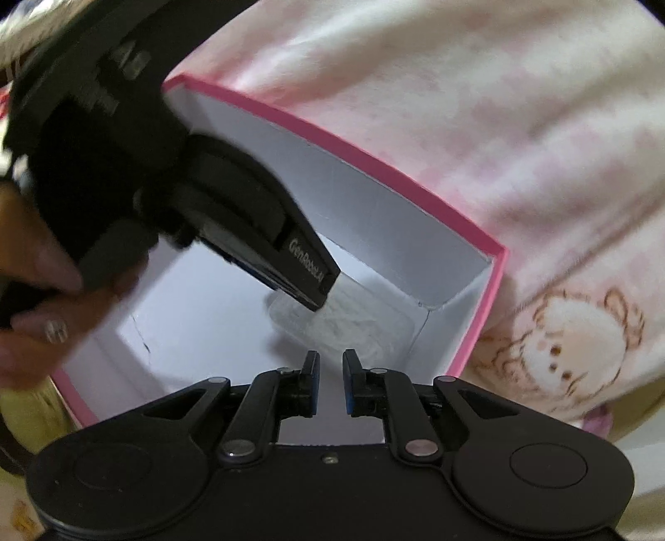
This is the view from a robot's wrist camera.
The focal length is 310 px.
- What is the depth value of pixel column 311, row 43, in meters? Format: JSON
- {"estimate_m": 0.162}
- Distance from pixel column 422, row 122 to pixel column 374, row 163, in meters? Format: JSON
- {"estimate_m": 0.043}
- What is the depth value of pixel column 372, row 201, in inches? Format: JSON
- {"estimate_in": 7.3}
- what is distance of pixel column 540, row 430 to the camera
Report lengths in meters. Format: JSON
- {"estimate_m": 0.054}
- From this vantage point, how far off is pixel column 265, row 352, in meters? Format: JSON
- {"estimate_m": 0.232}
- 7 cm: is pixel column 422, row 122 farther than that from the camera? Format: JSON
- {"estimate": true}
